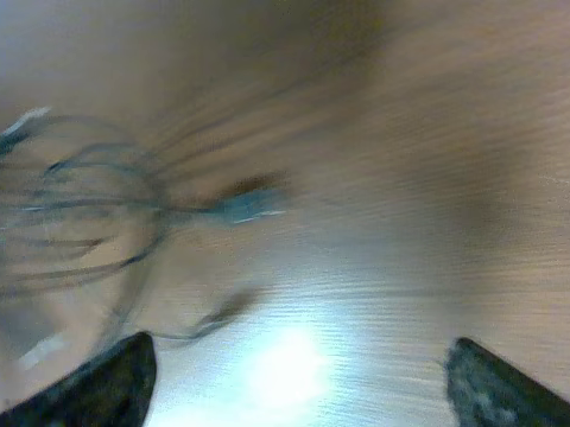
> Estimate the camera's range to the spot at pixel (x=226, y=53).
0.175 metres
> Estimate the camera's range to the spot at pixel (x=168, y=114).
0.213 metres
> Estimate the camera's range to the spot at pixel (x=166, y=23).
0.198 metres
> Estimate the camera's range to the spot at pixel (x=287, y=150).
0.163 metres
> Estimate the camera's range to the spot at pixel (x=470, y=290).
0.124 metres
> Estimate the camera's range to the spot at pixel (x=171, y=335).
0.264 metres
